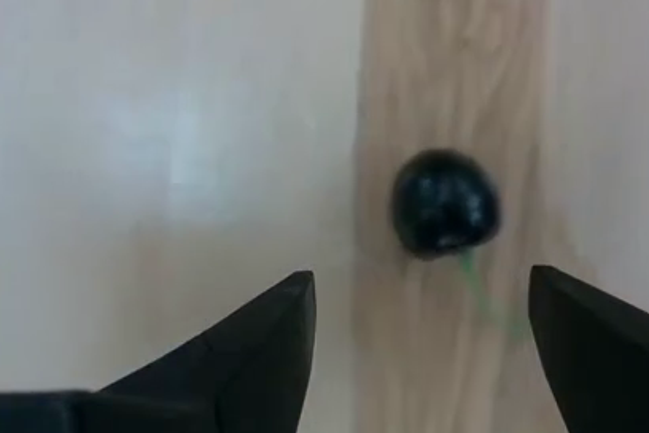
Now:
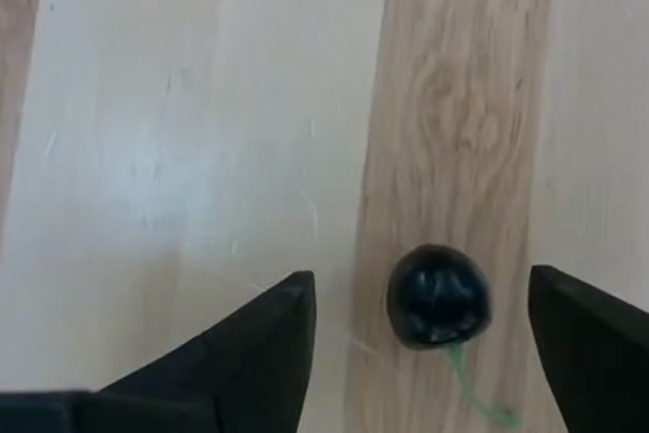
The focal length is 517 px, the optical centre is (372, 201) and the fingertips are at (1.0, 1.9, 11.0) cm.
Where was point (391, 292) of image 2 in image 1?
[395, 202]
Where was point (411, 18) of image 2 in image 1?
out of view
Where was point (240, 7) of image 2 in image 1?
out of view
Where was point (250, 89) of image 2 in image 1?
out of view
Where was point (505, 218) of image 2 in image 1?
[513, 120]
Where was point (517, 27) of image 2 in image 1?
out of view
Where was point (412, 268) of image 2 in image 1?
[416, 176]
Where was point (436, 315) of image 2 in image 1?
[443, 223]
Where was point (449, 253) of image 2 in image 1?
[454, 158]
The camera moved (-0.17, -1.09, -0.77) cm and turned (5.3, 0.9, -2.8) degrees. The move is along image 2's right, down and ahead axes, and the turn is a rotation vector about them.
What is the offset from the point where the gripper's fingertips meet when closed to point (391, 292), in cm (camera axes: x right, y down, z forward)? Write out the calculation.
Match in image 1: (395, 202)
Lens distortion: small
Without the rotation = (395, 202) rotated by (-5.3, -0.9, 2.8) degrees = (386, 251)
Disparity in y = 251 - 292 = -41 px
Pixels from centre = 251 - 201 = 50 px
Depth = (focal length · move down - pixels from centre · move ahead) / disparity = (517 · (-1.09) - 50 · (-0.77)) / (-41) = (-563.53 - (-38.5)) / (-41) = -525.03 / (-41) = 12.8 cm
Right of the camera = (x - centre x) · depth / focal length = (391 - 372) · 12.8 / 517 = 0.5 cm
Down from the camera = (y - centre y) · depth / focal length = (292 - 201) · 12.8 / 517 = 2.3 cm
From the fingertips = (right, down, depth) - fingertips = (0.5, 2.3, 12.8) - (1.0, 1.9, 11.0) = (-0.5, 0.4, 1.8) cm
If I closed now, would that point be between the fingertips? no
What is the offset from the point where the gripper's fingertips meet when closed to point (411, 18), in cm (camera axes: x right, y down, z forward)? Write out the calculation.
Match in image 1: out of view, so can't triangulate
Depth by eye ≈ 14.1 cm
Right of the camera = (x - centre x) · depth / focal length = (411 - 372) · 14.1 / 517 = 1.1 cm
Down from the camera = (y - centre y) · depth / focal length = (18 - 201) · 14.1 / 517 = -5.0 cm
From the fingertips = (right, down, depth) - fingertips = (1.1, -5.0, 14.1) - (1.0, 1.9, 11.0) = (0.1, -6.9, 3.1) cm
If I closed now, would that point be between the fingertips? no
